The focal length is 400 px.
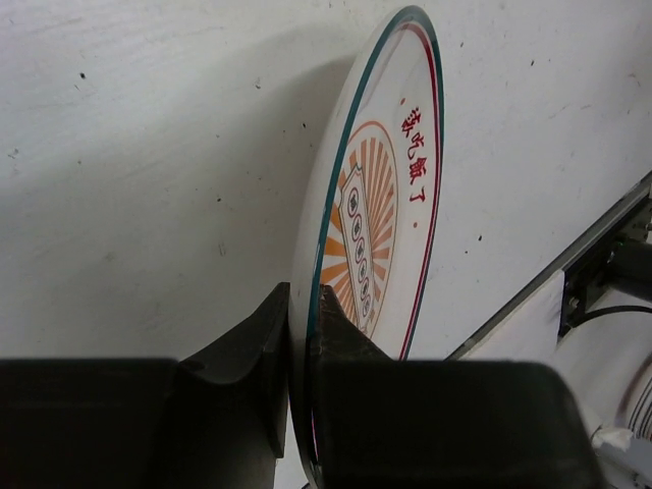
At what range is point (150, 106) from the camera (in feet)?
0.498

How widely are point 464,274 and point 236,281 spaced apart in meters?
0.197

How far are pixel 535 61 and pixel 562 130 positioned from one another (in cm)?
8.1

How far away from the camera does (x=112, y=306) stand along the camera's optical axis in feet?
0.552

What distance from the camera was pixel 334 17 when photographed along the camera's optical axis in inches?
7.20

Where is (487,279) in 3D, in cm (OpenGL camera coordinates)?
(14.5, -2.7, -34.1)

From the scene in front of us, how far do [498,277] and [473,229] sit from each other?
0.074 meters

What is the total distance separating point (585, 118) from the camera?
0.346 metres

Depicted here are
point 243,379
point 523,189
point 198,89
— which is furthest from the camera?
point 523,189

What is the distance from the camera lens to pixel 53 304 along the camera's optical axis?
6.09 inches

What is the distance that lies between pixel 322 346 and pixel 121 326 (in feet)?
0.404

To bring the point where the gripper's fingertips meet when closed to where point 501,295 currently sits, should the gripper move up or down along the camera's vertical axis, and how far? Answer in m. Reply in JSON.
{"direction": "down", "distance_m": 0.027}

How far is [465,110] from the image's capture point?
25.4 cm

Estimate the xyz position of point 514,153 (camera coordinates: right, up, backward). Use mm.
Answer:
(149, 72, -302)

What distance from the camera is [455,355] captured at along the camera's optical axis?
1.153ft

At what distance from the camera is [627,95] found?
0.377m

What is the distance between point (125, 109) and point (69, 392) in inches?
5.55

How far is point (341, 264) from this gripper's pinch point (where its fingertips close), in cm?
2.5

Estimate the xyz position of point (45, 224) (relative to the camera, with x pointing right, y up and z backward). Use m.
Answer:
(-0.100, 0.009, -0.145)

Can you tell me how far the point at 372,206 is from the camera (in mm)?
179

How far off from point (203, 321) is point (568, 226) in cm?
37.6

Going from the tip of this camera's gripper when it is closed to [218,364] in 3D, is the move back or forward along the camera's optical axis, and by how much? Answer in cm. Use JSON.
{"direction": "back", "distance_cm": 7.5}

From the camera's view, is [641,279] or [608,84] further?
[641,279]

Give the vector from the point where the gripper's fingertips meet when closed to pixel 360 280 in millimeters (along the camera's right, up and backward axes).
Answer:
(25, 2, -39)

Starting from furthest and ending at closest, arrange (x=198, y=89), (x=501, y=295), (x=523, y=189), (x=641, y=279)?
(x=641, y=279)
(x=501, y=295)
(x=523, y=189)
(x=198, y=89)

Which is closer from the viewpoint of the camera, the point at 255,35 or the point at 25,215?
the point at 25,215

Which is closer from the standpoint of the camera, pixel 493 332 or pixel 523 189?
pixel 523 189
